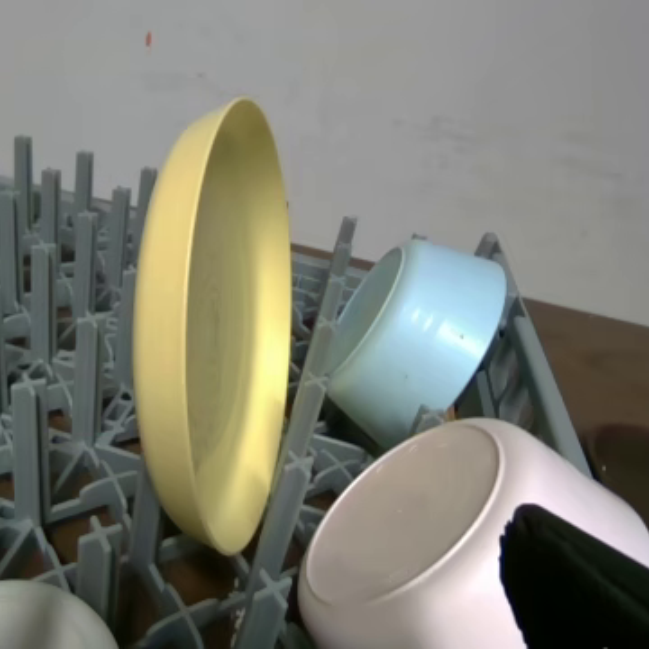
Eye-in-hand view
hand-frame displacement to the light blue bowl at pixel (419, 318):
81 mm to the right, then 48 mm down, then 182 mm forward.
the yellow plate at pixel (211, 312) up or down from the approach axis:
Down.
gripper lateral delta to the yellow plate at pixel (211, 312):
17 mm to the left.
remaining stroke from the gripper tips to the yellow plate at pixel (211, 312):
170 mm.
